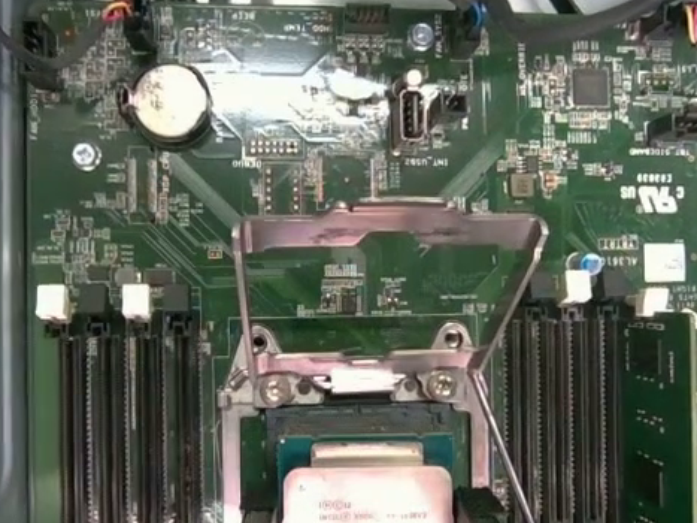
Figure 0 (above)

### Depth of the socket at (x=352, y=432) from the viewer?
0.153 metres

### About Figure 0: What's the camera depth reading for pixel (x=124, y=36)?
0.165 metres

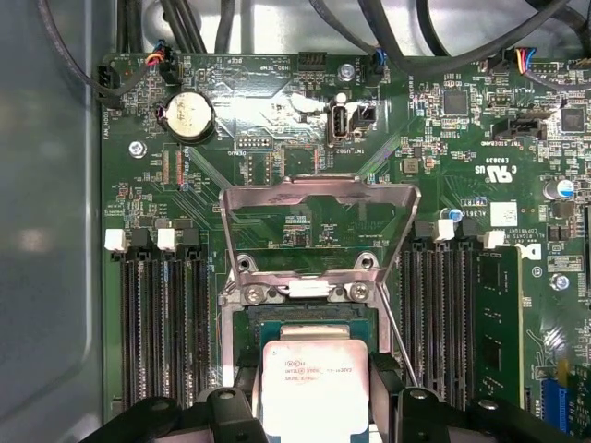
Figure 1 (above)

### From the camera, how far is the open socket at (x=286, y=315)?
0.159 metres

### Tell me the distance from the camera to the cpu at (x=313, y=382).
0.142 metres

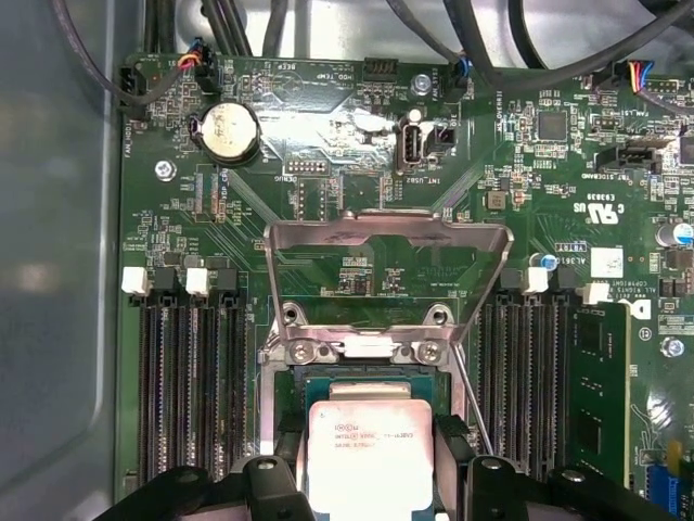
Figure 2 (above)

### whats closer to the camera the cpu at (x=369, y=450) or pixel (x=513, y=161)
the cpu at (x=369, y=450)

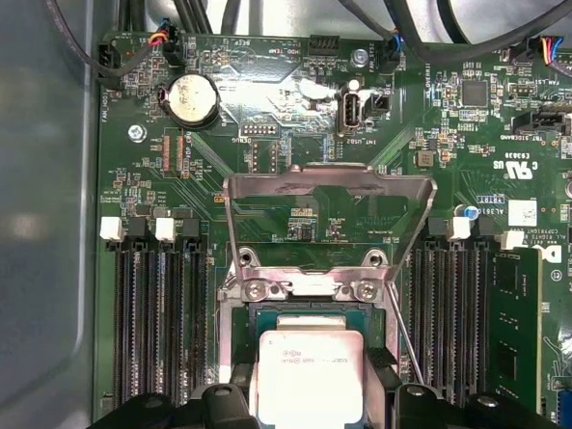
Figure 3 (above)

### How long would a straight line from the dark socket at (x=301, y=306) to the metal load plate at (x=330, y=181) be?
0.055 metres

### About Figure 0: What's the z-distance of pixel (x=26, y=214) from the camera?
0.161 metres

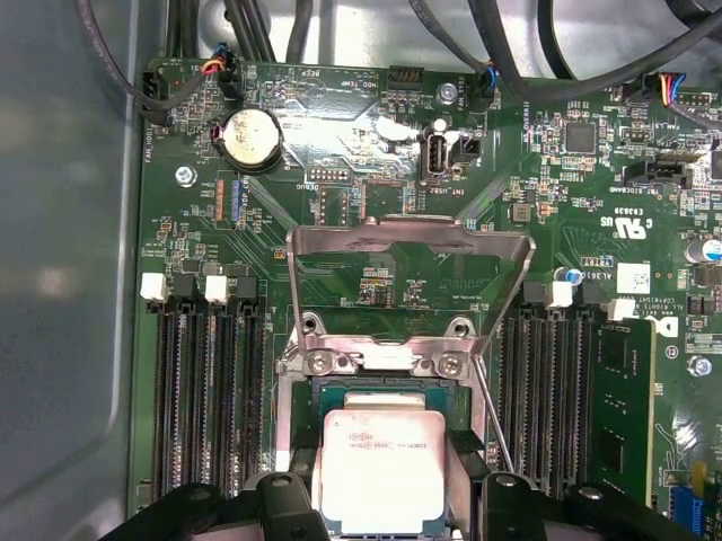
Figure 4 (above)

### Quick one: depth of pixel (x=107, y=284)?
0.149 metres

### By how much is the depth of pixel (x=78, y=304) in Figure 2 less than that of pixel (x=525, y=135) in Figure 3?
0.033 metres

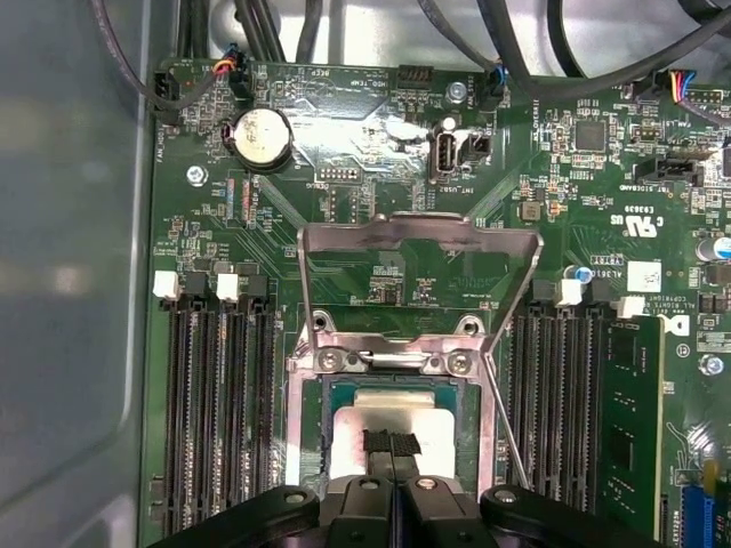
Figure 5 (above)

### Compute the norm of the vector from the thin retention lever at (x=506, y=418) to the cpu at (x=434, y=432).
0.028 metres

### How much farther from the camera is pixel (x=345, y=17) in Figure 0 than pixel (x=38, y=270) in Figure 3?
0.044 metres

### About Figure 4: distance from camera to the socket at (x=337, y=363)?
0.160 metres

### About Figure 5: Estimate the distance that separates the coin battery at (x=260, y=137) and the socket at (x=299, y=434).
0.109 metres

